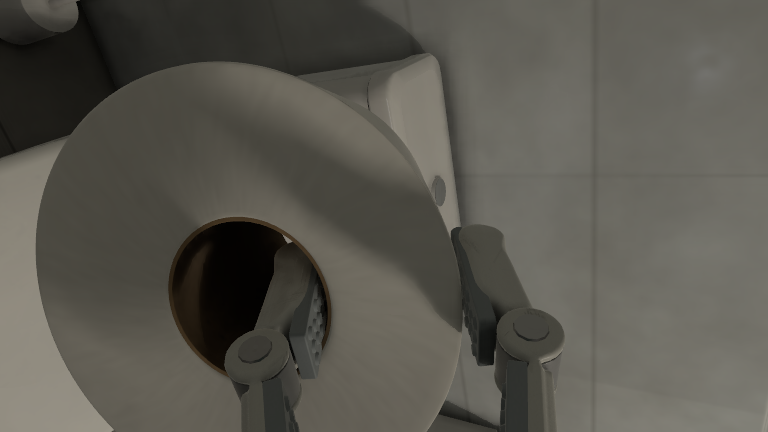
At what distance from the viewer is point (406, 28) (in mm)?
697

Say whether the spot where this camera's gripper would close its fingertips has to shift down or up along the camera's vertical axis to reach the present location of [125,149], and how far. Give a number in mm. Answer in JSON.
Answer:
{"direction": "up", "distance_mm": 31}

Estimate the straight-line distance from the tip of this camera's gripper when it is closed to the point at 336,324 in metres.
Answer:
0.019

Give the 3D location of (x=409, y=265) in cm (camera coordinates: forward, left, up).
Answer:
(10.6, -0.6, -1.1)

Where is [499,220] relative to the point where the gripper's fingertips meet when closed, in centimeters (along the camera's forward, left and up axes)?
(65.4, -19.1, 0.9)

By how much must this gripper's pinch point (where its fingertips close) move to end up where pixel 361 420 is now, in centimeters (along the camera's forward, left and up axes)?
(-0.5, 0.7, -3.4)

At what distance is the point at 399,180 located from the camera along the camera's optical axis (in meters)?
0.102

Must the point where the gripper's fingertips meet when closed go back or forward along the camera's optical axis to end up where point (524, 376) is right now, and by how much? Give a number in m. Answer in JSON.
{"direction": "back", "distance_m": 0.036}

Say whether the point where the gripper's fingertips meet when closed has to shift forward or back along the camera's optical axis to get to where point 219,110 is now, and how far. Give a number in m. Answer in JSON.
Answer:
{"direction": "back", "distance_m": 0.019}

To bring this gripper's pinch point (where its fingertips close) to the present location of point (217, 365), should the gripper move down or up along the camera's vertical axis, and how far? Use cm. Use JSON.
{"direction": "down", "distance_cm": 2.0}

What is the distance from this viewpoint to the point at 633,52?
581 mm

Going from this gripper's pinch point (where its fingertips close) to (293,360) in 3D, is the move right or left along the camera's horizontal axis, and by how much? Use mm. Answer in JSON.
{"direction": "left", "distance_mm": 23}

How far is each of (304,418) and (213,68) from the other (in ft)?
0.278

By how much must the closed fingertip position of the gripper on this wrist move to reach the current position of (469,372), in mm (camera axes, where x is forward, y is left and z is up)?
(847, -176, -310)

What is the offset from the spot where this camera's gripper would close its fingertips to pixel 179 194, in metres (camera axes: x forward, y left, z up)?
(-0.015, 0.048, 0.021)

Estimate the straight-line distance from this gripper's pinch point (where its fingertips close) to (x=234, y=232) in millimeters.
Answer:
59

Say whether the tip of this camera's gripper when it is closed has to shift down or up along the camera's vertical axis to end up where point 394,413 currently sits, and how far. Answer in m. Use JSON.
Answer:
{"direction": "down", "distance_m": 0.032}

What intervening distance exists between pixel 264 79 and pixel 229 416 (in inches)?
3.21

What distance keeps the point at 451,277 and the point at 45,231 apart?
0.309 ft

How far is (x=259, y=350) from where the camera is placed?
0.301 ft
